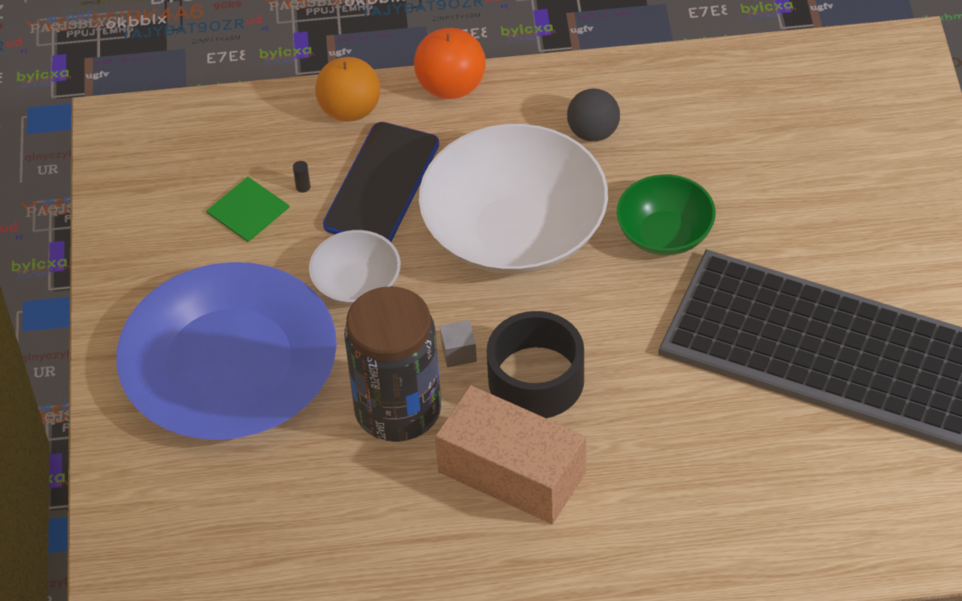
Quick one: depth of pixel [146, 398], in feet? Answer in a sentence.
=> Pixel [146, 398] sits about 7.6 ft away.
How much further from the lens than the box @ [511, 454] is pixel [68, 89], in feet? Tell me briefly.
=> by 4.1 ft
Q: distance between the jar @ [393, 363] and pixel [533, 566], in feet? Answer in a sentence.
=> I get 0.7 ft.
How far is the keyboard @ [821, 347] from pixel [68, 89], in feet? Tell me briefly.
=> About 4.9 ft apart.
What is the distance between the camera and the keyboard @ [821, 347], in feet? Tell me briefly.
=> Estimated at 7.6 ft.
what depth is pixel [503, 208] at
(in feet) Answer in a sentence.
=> The camera is 8.1 ft from pixel [503, 208].
